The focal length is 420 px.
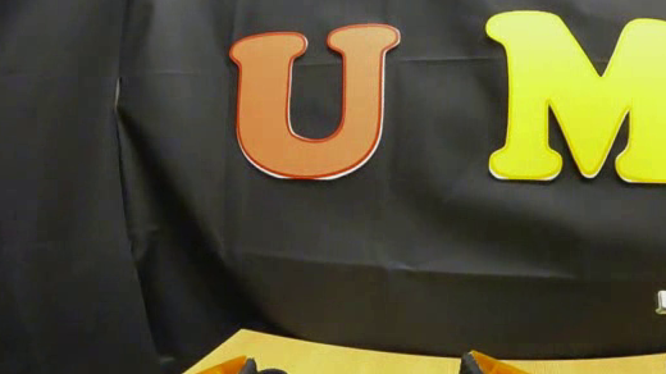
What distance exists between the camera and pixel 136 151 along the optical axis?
763 millimetres

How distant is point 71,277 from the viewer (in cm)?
62.8

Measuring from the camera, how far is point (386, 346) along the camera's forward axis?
0.63 m

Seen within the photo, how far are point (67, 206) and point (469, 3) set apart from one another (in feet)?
2.61

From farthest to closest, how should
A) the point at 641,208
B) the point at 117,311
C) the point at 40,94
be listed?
the point at 117,311 → the point at 40,94 → the point at 641,208

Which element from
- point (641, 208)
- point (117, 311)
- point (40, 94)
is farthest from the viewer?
point (117, 311)

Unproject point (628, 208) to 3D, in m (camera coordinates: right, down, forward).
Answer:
(0.417, 0.032, 0.470)

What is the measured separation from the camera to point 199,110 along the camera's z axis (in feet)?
2.39

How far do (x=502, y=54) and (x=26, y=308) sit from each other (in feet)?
3.03

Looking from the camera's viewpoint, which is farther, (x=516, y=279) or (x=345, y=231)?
(x=345, y=231)

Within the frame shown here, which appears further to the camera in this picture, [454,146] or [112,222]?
[112,222]

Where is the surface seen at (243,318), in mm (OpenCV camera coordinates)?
(-175, 286, 740)

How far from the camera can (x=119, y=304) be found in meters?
0.70

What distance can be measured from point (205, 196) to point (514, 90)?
1.833ft

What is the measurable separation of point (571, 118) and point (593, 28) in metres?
0.17

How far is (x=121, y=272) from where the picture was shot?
72.0 cm

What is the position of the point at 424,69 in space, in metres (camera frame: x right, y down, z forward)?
(0.137, -0.203, 0.588)

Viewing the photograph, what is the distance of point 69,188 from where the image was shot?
0.65 metres

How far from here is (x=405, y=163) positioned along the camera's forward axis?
1.969 feet

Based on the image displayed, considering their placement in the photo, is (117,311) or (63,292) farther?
(117,311)

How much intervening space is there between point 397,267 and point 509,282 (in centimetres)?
17.2

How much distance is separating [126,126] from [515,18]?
2.469 feet

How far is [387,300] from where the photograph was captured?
0.62 meters
